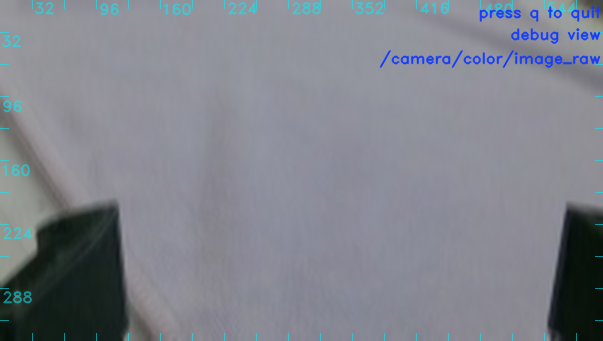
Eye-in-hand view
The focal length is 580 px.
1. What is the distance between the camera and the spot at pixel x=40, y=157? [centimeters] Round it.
The camera is separated from the spot at pixel x=40, y=157 by 19 cm.
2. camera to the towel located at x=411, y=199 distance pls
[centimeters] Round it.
The estimated depth of the towel located at x=411, y=199 from the camera is 23 cm.
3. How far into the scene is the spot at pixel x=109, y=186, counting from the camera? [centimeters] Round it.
From where the picture was taken, the spot at pixel x=109, y=186 is about 19 cm away.
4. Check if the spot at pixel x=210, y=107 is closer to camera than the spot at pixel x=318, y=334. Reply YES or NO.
NO
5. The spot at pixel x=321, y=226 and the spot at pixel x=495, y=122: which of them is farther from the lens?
Of the spot at pixel x=321, y=226 and the spot at pixel x=495, y=122, the one with the larger depth is the spot at pixel x=495, y=122.
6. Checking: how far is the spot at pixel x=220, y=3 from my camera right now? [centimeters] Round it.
The depth at the spot at pixel x=220, y=3 is 33 cm.
